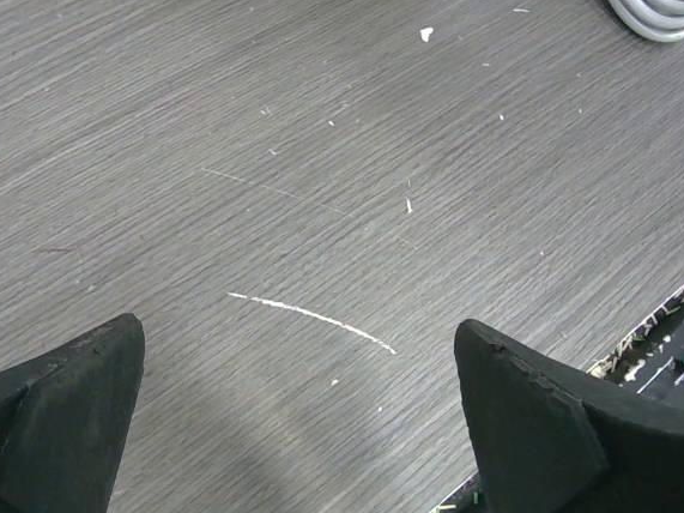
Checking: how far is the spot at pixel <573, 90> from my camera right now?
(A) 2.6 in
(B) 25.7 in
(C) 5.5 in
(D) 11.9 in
D
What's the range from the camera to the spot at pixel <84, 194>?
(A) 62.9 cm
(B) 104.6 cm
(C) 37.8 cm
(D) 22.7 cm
D
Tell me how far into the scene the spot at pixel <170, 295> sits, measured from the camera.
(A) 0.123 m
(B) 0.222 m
B
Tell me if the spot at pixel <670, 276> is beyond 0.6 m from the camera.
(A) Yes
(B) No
B
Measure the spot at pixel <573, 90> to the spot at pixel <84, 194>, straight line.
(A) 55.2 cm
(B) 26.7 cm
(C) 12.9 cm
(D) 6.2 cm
B
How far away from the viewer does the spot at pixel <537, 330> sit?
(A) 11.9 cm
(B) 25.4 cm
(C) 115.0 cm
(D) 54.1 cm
B
